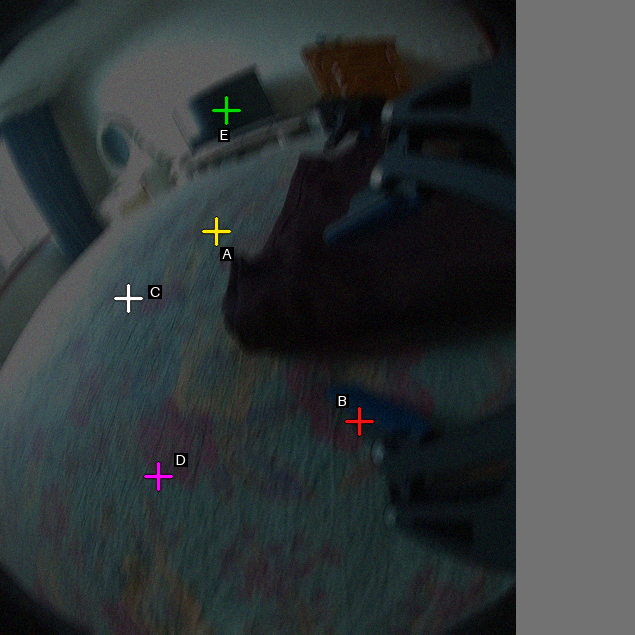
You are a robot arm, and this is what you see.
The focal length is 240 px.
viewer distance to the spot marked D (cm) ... 9
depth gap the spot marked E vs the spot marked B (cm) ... 130
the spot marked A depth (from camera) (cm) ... 33
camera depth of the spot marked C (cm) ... 30
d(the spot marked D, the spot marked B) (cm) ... 10
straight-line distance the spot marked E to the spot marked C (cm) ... 190
